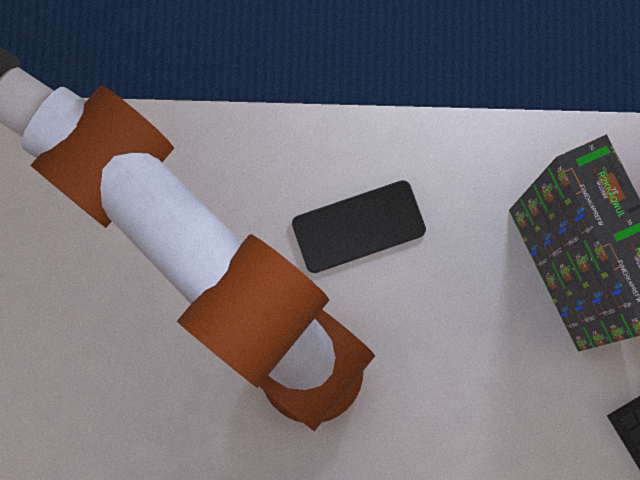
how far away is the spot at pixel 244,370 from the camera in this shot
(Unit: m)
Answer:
About 0.99 meters.
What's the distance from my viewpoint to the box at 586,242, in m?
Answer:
About 1.17 meters.
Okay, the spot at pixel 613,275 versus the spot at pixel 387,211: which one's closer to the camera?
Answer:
The spot at pixel 613,275.
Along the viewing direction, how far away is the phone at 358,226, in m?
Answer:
About 1.42 meters.
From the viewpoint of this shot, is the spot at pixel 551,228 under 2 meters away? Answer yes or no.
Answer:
Yes.
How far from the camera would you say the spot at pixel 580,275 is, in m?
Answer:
About 1.24 meters.
